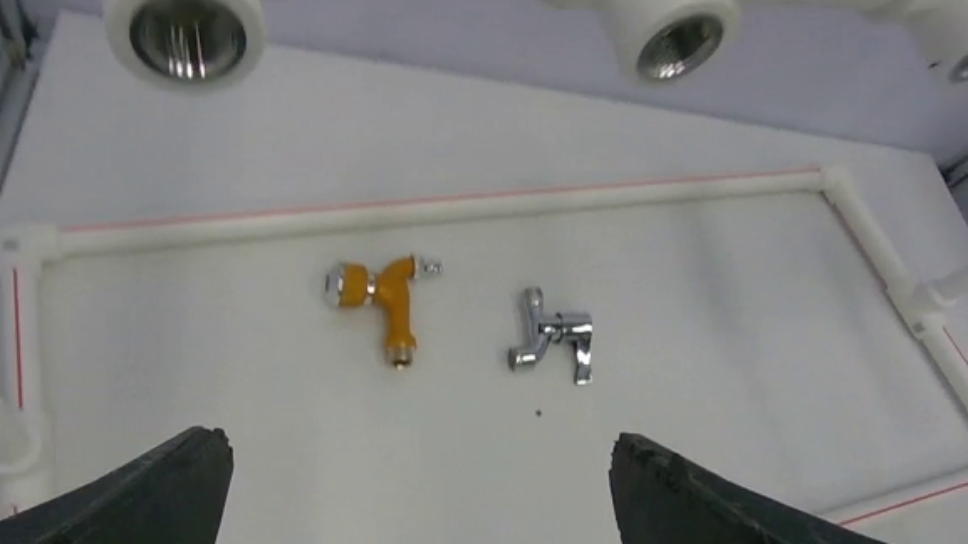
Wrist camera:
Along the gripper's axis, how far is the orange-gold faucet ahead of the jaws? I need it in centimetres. 31.6 centimetres
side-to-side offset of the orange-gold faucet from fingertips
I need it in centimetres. left 6.1 centimetres
